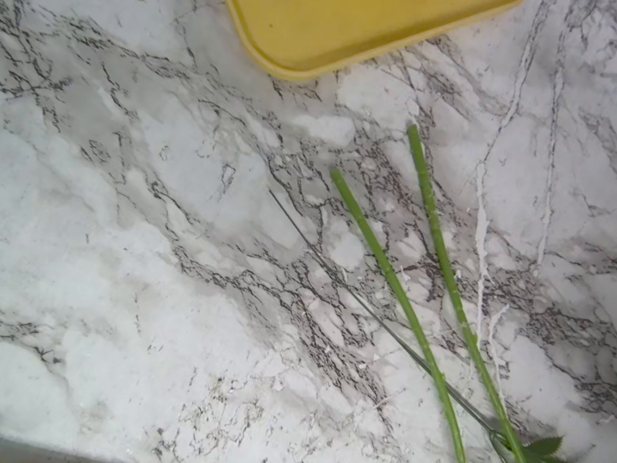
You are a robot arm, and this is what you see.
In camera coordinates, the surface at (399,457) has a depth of 23.5 cm.
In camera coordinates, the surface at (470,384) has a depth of 25.5 cm.
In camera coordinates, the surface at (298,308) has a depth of 22.7 cm.
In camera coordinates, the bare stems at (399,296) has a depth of 24.1 cm.
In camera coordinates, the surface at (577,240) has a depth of 29.3 cm.
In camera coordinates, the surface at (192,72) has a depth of 22.3 cm.
